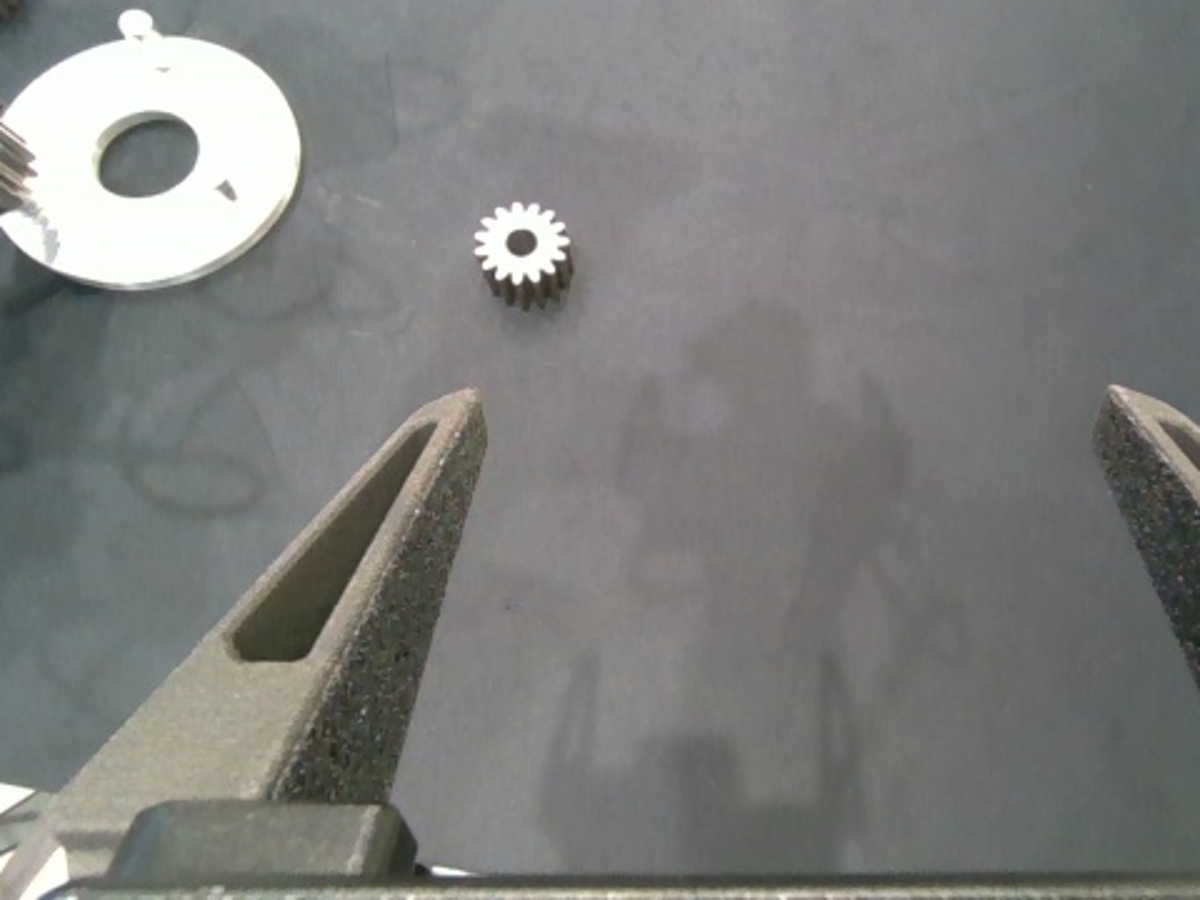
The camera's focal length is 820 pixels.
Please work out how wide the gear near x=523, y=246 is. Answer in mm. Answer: 42
